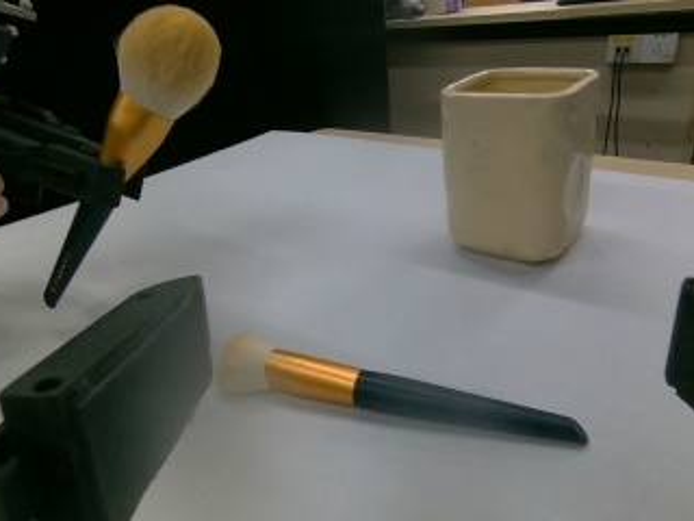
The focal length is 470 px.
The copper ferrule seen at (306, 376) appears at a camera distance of 0.22 m.
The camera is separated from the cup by 0.26 m.
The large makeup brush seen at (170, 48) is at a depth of 0.23 m.
